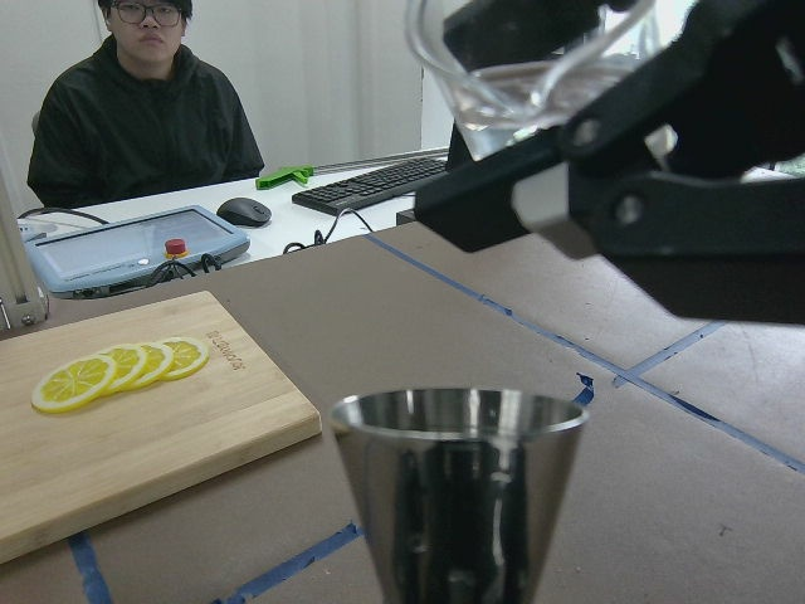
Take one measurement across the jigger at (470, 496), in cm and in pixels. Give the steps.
Physical size ≈ 3.9 cm
Opposite edges: (355, 496), (561, 496)
Apparent size = 561 − 355 = 206 px
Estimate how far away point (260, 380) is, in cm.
44.3
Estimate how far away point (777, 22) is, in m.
0.088
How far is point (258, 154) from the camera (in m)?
1.701
